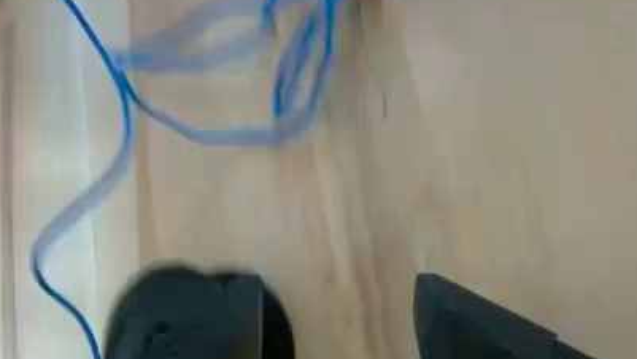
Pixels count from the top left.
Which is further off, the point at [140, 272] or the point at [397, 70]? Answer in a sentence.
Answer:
The point at [140, 272] is the more distant one.
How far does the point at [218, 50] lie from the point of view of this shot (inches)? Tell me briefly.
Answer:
Depth: 9.7 inches.
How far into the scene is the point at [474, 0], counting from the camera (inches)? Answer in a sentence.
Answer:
I'd estimate 7.4 inches.
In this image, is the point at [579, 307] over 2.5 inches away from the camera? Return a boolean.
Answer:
True
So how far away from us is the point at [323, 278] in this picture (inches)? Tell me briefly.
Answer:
Close to 7.7 inches.
